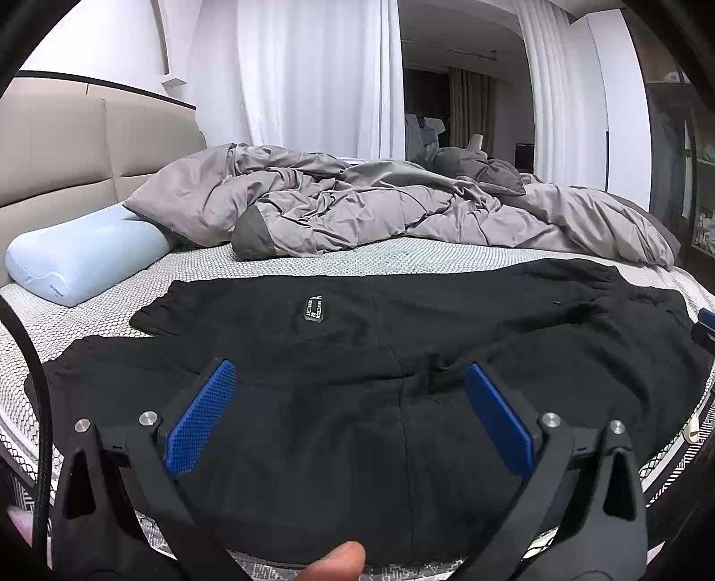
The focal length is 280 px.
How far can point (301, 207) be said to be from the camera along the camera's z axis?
692 millimetres

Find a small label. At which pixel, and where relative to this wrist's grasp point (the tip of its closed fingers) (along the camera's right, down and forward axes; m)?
(315, 309), offset (-0.040, -0.003, 0.204)

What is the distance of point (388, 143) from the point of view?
65.20 inches

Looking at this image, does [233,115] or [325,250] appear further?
[233,115]

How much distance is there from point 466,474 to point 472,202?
30.11 inches

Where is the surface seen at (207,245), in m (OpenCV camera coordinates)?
(-0.364, -0.099, 0.643)

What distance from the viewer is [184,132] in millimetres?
1254

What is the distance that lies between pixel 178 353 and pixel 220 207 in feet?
1.686

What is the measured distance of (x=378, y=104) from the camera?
1.546 meters

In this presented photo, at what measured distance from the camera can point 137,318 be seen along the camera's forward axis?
0.296 m

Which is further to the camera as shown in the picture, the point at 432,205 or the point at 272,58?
the point at 272,58

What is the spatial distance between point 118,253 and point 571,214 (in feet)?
3.892

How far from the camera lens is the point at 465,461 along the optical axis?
144mm

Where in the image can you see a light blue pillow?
(85, 259)

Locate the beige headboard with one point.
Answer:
(90, 148)

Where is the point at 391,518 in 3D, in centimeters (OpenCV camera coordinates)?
(2.4, 13.3, 11.2)

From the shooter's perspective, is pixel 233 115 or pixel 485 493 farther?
pixel 233 115

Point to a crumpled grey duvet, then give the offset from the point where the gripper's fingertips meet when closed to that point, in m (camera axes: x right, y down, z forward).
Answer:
[380, 210], offset (0.086, -0.229, 0.586)

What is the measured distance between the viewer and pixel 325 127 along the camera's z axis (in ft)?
5.494

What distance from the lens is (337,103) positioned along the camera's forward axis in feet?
5.268

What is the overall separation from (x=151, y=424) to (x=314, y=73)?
6.828ft
